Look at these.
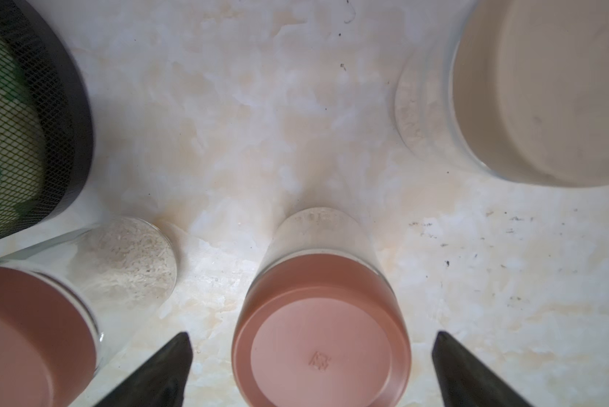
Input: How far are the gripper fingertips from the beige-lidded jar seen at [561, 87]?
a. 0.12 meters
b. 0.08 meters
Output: a
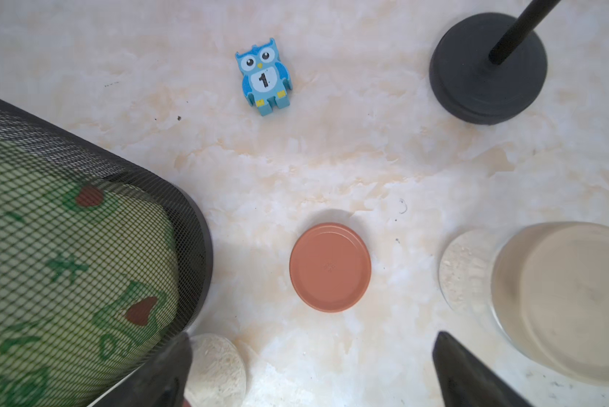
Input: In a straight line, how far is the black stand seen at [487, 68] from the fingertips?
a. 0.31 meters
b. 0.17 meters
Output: a
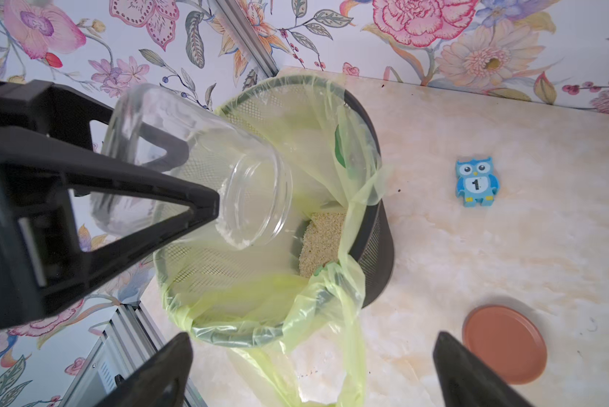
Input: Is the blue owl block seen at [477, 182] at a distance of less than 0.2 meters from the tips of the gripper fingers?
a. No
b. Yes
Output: a
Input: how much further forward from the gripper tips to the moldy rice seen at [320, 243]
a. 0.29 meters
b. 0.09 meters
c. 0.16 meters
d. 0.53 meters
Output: a
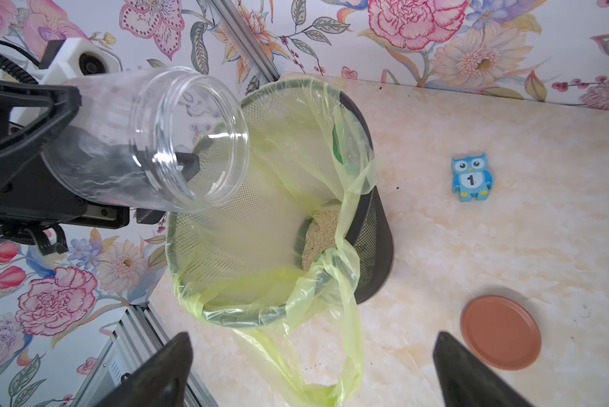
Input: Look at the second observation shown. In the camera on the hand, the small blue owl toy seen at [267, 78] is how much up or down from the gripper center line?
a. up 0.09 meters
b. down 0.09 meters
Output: a
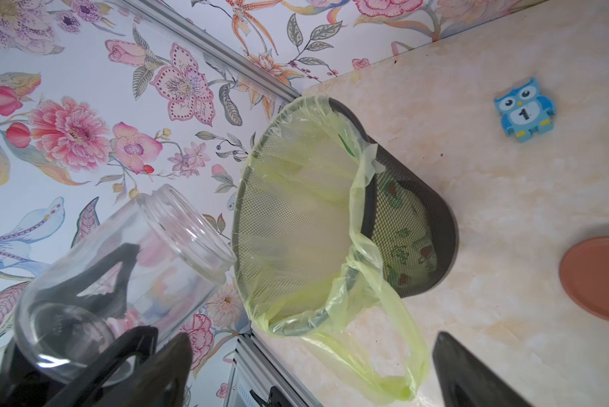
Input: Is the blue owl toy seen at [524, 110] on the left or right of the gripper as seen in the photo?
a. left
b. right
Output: b
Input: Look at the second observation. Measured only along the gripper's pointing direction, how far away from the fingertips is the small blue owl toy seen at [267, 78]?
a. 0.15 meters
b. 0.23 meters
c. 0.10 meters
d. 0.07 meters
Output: b
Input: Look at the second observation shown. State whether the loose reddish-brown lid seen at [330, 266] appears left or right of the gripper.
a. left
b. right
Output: b
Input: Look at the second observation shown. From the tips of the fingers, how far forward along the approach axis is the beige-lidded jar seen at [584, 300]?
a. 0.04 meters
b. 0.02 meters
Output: a
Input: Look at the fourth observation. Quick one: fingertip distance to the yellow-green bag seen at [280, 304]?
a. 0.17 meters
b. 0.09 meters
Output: b
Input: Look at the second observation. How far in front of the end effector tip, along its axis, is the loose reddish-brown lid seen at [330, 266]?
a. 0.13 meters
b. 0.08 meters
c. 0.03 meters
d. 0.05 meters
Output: a
